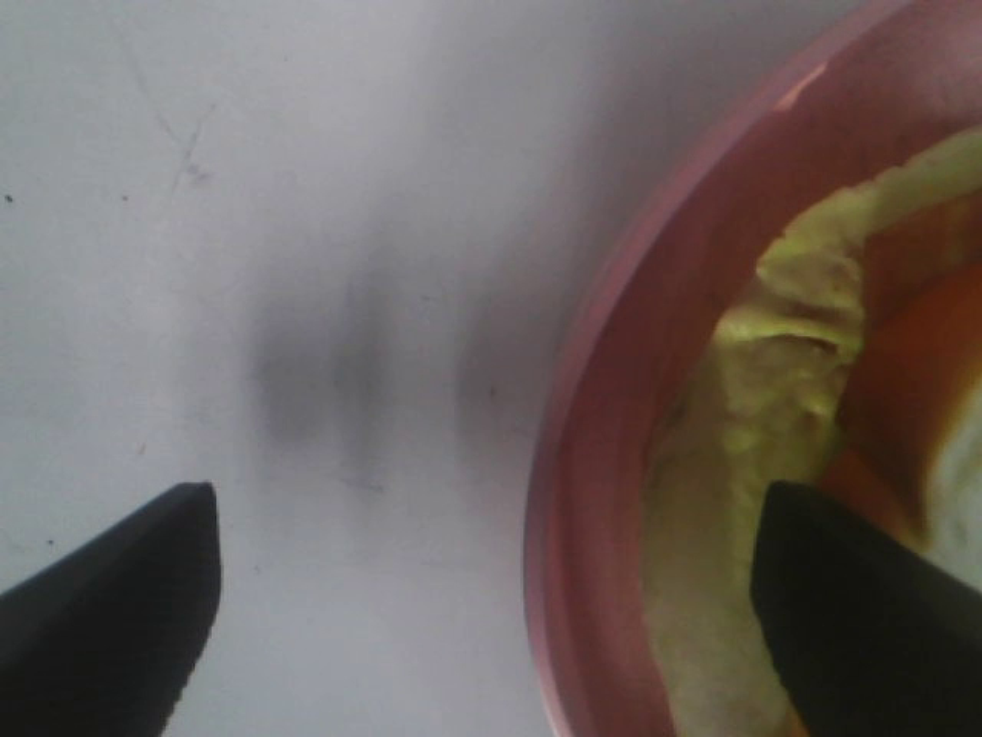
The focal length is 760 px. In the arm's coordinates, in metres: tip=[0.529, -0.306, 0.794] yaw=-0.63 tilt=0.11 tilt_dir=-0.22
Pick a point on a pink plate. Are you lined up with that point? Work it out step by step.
Pink plate: pixel (616, 399)
Going straight down, the gripper lands at: (469, 430)
Gap right in the picture ≈ 0.028 m
Gap up in the picture ≈ 0.011 m
Picture right, in the arm's axes = (cos(yaw), sin(yaw)) = (cos(-0.63), sin(-0.63)) = (0.808, -0.589)
Picture up, in the arm's axes = (-sin(yaw), cos(yaw)) = (0.589, 0.808)
Move = gap right × picture right + gap up × picture up = 0.028 × (0.808, -0.589) + 0.011 × (0.589, 0.808) = (0.029, -0.008) m
Target = tip + move = (0.529, -0.306) + (0.029, -0.008) = (0.558, -0.314) m
Distance to move = √(0.029² + (-0.008)²) = 0.030 m
Lined up (within 0.02 m)? 0.030 ≥ 0.02, so no
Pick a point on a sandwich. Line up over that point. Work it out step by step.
Sandwich: pixel (767, 383)
Going straight down, the gripper lands at: (469, 430)
Gap right in the picture ≈ 0.051 m
Gap up in the picture ≈ 0.018 m
Picture right, in the arm's axes = (cos(yaw), sin(yaw)) = (cos(-0.63), sin(-0.63)) = (0.808, -0.589)
Picture up, in the arm's axes = (-sin(yaw), cos(yaw)) = (0.589, 0.808)
Move = gap right × picture right + gap up × picture up = 0.051 × (0.808, -0.589) + 0.018 × (0.589, 0.808) = (0.052, -0.015) m
Target = tip + move = (0.529, -0.306) + (0.052, -0.015) = (0.581, -0.321) m
Distance to move = √(0.052² + (-0.015)²) = 0.054 m
Already lined up (within 0.02 m)? 0.054 ≥ 0.02, so no
